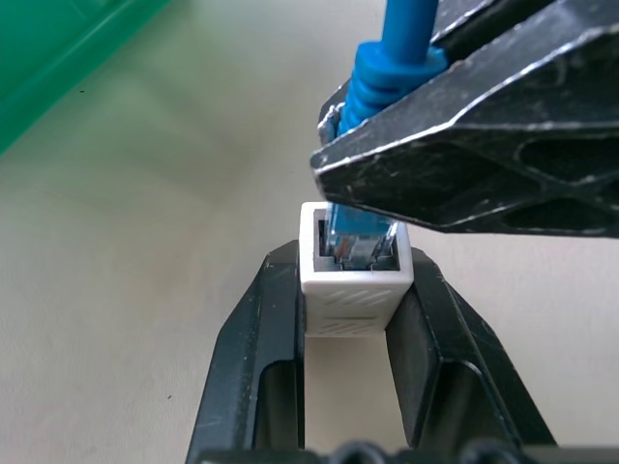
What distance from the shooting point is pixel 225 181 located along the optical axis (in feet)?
0.36

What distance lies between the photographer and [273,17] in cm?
13.8

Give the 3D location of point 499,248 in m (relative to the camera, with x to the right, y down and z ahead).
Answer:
(0.061, 0.005, 0.121)

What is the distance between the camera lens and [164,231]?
10.0 cm

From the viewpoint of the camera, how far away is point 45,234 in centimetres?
9.4

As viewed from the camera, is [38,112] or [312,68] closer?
[38,112]

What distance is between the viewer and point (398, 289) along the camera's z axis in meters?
0.07

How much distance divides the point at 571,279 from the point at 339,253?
9.6 cm

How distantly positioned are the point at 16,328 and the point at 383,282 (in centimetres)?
8.3

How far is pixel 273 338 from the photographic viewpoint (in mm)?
62

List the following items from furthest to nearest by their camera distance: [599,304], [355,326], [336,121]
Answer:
[599,304] > [355,326] > [336,121]

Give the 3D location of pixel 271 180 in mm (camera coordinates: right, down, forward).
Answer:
(-11, -16, 112)

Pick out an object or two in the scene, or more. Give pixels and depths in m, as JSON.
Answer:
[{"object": "light white coupler", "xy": [354, 281], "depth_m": 0.070}]

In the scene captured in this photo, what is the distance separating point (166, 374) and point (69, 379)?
0.069 feet

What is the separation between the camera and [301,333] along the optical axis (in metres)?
0.06

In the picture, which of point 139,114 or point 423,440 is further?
point 139,114

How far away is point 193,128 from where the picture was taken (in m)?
0.11
